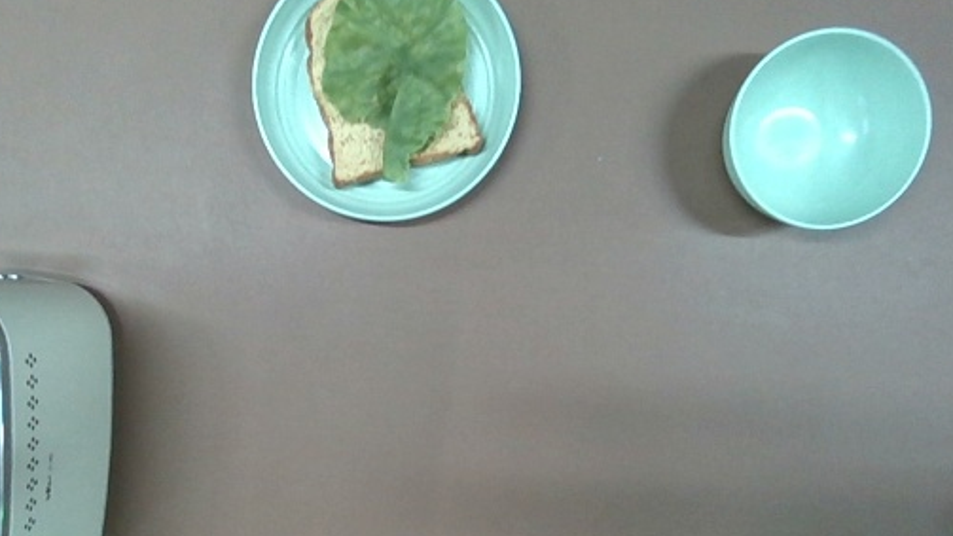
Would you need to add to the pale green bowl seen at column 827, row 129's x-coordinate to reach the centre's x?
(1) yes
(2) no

(2)

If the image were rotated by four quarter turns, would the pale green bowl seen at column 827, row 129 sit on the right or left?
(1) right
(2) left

(1)

